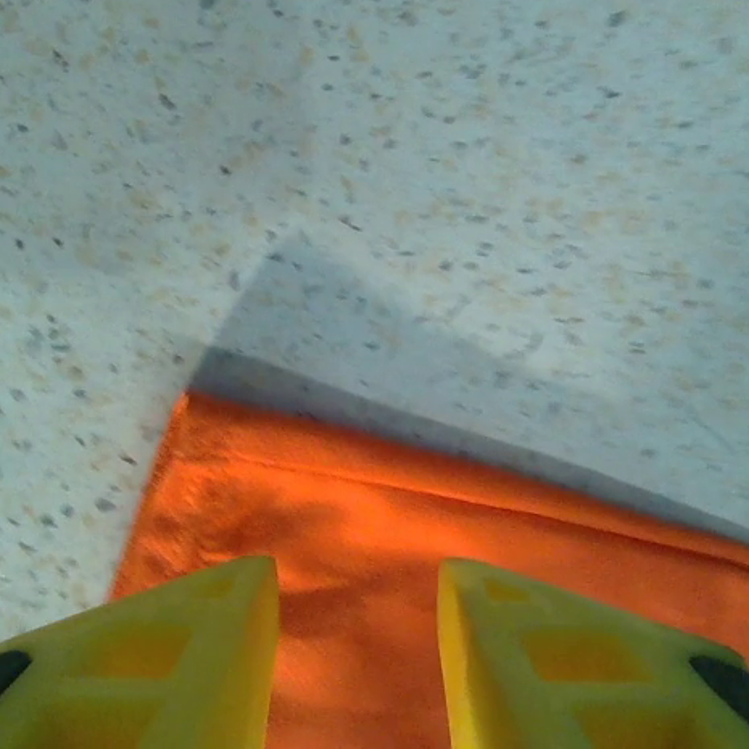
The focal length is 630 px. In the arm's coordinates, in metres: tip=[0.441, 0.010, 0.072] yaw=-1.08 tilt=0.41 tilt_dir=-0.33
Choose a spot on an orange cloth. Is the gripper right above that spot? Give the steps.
Orange cloth: at (356, 514)
Spot straight below the gripper: (290, 475)
Error right in the picture: about 0.018 m
Error up in the picture: about -0.015 m
Picture right, in the arm's axes = (cos(yaw), sin(yaw)) = (cos(-1.08), sin(-1.08)) = (0.471, -0.882)
Picture up, in the arm's axes = (-sin(yaw), cos(yaw)) = (0.882, 0.471)
Move = error right * picture right + error up * picture up = 0.018 * (0.471, -0.882) + (-0.015) * (0.882, 0.471) = (-0.005, -0.023) m
Goal = tip + move = (0.441, 0.010) + (-0.005, -0.023) = (0.436, -0.013) m
Distance to move = sqrt((-0.005)^2 + (-0.023)^2) = 0.024 m
Lined up (within 0.02 m)? 0.024 >= 0.02, so no
